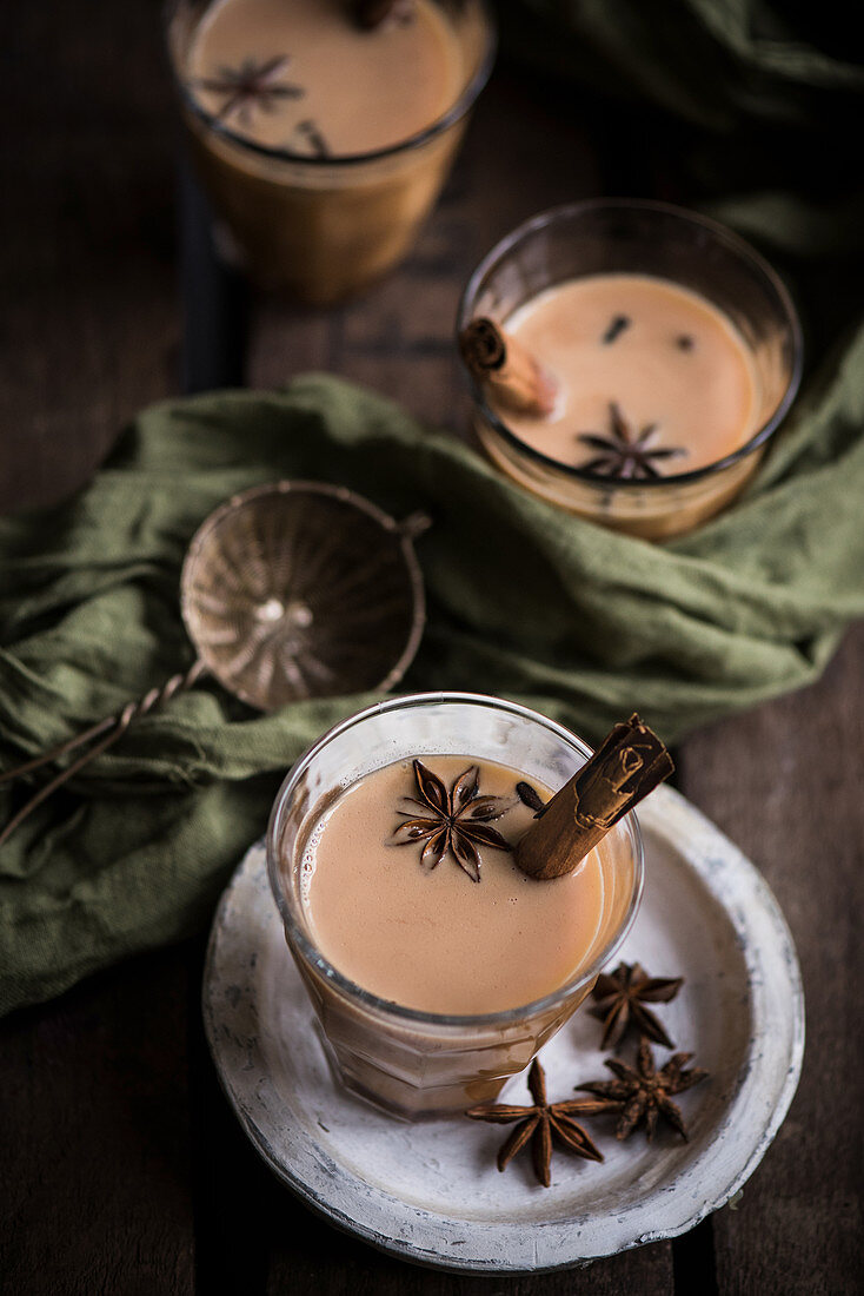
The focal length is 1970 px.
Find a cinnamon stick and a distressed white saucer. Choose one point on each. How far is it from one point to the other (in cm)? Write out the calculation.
Cinnamon stick: at (593, 800), depth ~ 41.3 cm
Distressed white saucer: at (458, 1156), depth ~ 45.5 cm
Gap in the image plane ~ 9.0 cm
Depth gap = 45.5 - 41.3 = 4.2 cm
Straight-line distance = sqrt(gap in the image plane**2 + depth gap**2) = sqrt(9.0**2 + 4.2**2) = 9.9 cm
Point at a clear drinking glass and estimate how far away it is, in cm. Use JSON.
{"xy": [387, 1027], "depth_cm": 41.2}
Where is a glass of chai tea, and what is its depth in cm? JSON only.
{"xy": [442, 896], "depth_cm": 43.7}
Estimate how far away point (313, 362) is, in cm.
57.8
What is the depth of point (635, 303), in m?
0.553
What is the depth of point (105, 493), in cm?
52.1
